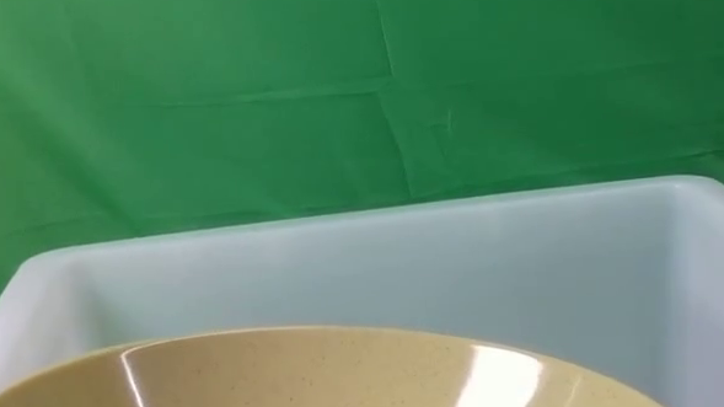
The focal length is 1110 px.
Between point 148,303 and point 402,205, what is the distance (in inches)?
6.41

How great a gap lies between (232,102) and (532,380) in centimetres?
35.0

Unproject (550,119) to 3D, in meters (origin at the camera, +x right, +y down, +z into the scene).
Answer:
(0.120, -0.054, 0.701)

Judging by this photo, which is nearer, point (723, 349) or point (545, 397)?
point (545, 397)

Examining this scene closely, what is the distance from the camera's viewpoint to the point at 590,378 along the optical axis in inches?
15.67

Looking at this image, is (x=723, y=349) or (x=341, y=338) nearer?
(x=341, y=338)

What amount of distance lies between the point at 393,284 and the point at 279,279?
6.7 cm

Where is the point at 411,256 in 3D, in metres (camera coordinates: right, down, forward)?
(0.029, 0.031, 0.657)

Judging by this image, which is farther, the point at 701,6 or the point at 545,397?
the point at 701,6

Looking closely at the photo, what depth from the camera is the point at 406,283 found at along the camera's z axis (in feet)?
2.163

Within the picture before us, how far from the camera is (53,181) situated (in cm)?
72.2

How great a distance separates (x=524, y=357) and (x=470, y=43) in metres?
0.313

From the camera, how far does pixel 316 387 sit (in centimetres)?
43.0

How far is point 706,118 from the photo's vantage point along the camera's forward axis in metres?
0.698

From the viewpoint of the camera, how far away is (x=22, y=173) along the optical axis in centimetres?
72.2

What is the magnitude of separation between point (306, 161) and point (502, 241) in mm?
141

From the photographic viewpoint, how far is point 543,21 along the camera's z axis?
68.4 centimetres

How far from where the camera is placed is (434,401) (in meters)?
0.425

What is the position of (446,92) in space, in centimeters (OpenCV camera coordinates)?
(5.4, -7.0, 69.9)

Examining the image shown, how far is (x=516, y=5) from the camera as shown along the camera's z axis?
682 millimetres

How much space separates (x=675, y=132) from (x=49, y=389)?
0.457 metres
